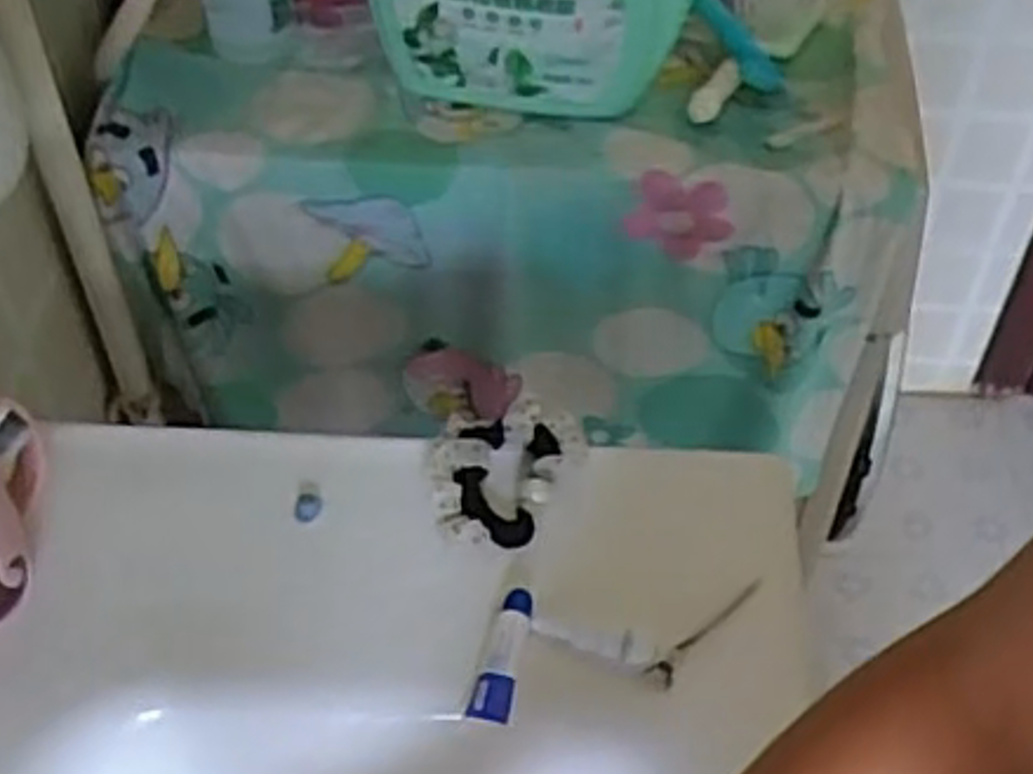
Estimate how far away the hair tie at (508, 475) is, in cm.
68.3
